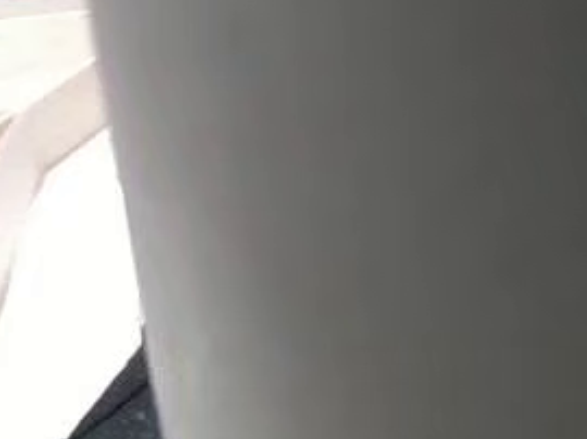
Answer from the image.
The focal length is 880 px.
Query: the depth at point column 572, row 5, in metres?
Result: 0.043 m
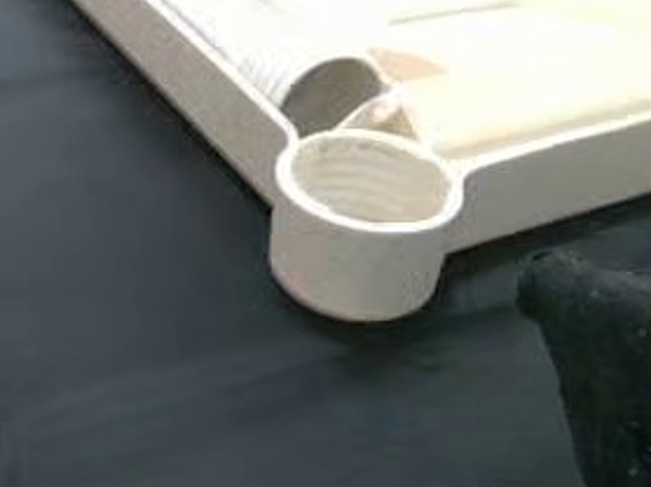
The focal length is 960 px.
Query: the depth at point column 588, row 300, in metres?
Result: 0.098 m
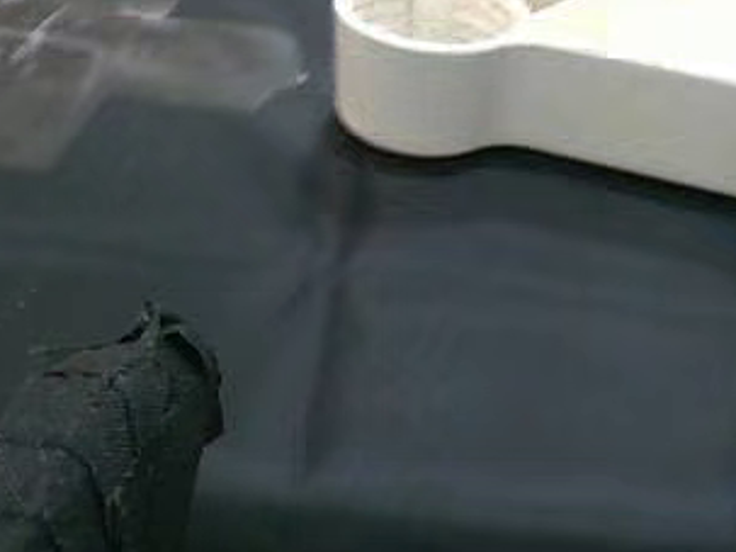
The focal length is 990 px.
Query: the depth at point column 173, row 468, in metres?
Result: 0.090 m
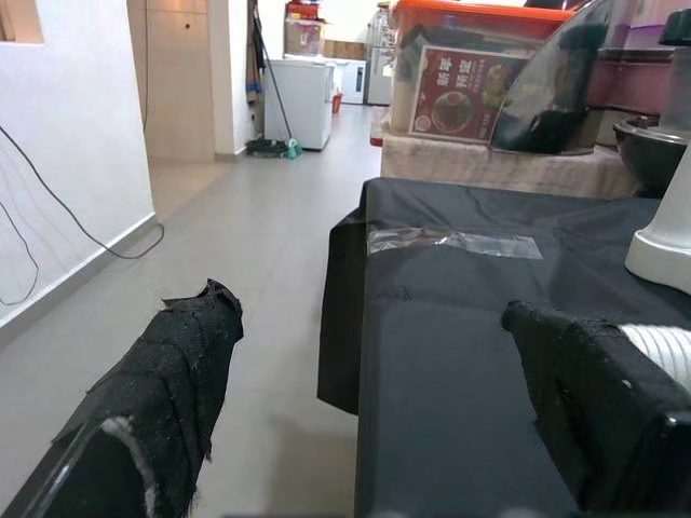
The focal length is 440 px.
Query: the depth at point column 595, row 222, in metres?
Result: 0.547 m
